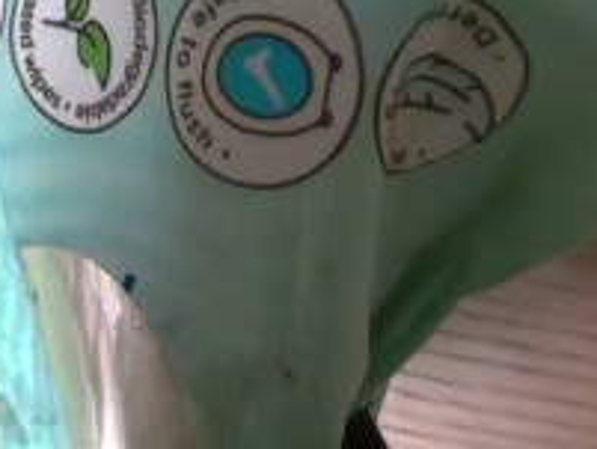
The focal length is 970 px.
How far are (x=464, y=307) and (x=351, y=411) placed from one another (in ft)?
0.195

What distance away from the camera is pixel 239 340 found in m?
0.085

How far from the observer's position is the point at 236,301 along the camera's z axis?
3.41 inches

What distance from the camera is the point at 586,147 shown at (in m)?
0.125

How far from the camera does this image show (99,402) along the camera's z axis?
0.100 m

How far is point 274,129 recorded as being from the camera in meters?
0.091

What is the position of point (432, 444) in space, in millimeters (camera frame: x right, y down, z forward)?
(21, 34, 157)

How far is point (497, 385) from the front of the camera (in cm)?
15.2

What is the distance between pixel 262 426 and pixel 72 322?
0.026 m

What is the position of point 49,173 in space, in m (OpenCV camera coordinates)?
(-0.025, -0.005, 0.097)

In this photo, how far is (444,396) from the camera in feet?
0.506

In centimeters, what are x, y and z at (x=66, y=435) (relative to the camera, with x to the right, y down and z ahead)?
(-2.6, 2.3, 10.7)

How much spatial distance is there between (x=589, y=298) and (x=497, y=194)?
1.18 inches

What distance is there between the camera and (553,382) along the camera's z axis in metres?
0.150

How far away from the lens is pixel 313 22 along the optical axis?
0.306 ft

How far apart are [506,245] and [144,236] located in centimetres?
5.8

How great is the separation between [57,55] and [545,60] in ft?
0.189

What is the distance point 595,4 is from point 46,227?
0.069m
